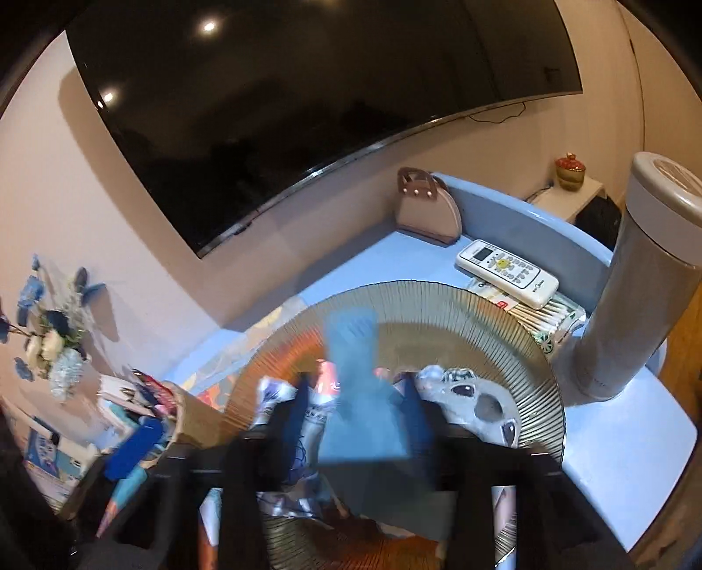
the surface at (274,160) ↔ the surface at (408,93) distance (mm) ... 199
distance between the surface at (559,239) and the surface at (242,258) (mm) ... 442
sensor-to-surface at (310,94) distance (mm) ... 228
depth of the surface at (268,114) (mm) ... 225
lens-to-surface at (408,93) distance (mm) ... 264
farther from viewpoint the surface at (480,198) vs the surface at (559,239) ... surface at (480,198)
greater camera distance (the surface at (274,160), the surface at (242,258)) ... surface at (242,258)
